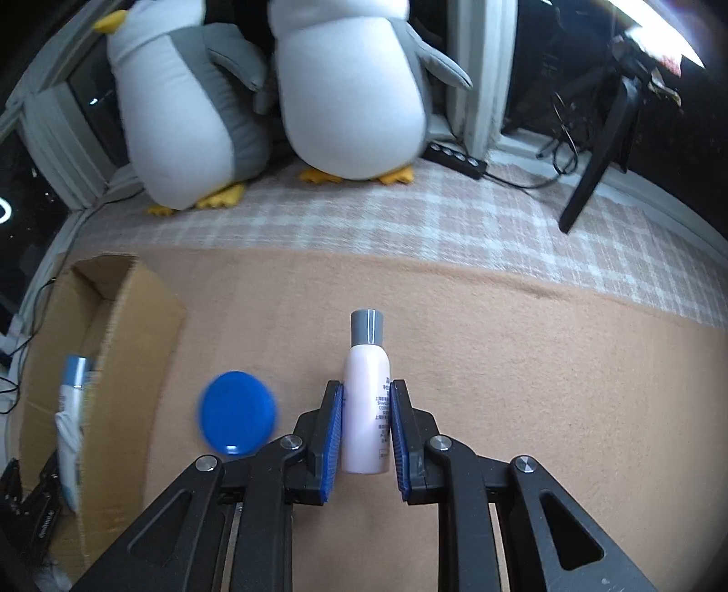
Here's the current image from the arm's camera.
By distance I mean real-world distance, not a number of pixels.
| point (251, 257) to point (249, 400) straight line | 0.113 m |
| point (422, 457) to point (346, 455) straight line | 0.041 m |
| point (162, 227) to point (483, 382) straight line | 0.345 m |
